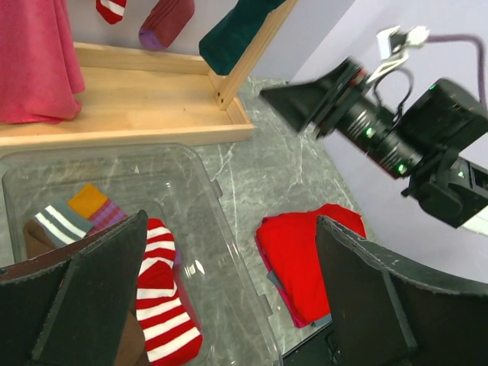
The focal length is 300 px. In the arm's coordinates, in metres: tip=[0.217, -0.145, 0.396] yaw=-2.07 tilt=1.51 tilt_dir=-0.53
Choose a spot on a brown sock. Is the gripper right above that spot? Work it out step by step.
Brown sock: at (40, 244)
Spot straight below the gripper: (105, 333)
Error right in the image ≈ -0.118 m
Error up in the image ≈ 0.095 m
Image right, in the arm's axes = (cos(yaw), sin(yaw)) = (cos(-2.07), sin(-2.07)) = (-0.479, -0.878)
Image up, in the arm's axes = (-sin(yaw), cos(yaw)) = (0.878, -0.479)
Move = error right × image right + error up × image up = -0.118 × (-0.479, -0.878) + 0.095 × (0.878, -0.479) = (0.140, 0.058) m
Target = tip + move = (0.217, -0.145) + (0.140, 0.058) = (0.357, -0.087) m
Distance to move = √(0.140² + 0.058²) = 0.152 m
Lined up (within 0.02 m)? 0.152 ≥ 0.02, so no
